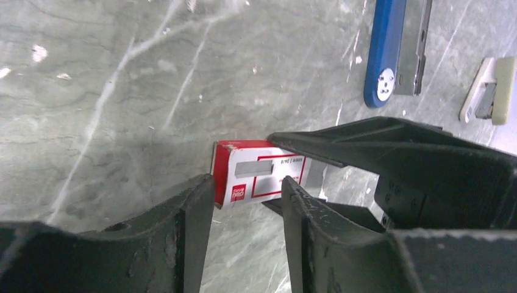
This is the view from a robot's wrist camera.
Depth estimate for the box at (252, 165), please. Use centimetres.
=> ~15.7 cm
